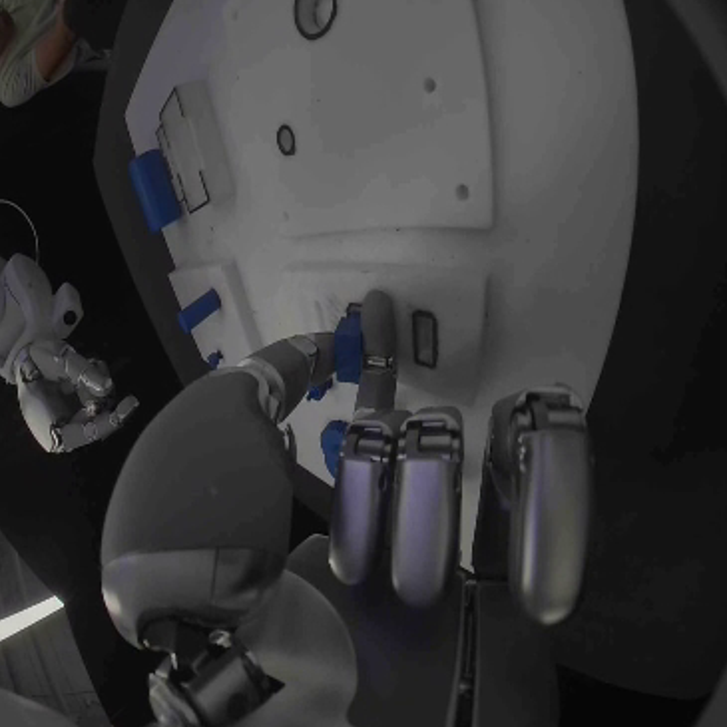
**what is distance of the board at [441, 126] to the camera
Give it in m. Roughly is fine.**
0.08 meters.

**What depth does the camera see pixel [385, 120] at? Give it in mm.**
About 87 millimeters.

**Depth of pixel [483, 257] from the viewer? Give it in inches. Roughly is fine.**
The depth is 4 inches.

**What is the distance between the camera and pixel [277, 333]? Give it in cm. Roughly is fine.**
Looks like 22 centimeters.

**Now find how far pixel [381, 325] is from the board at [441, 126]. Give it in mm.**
My estimate is 71 millimeters.

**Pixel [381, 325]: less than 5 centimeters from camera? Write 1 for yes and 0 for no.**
0

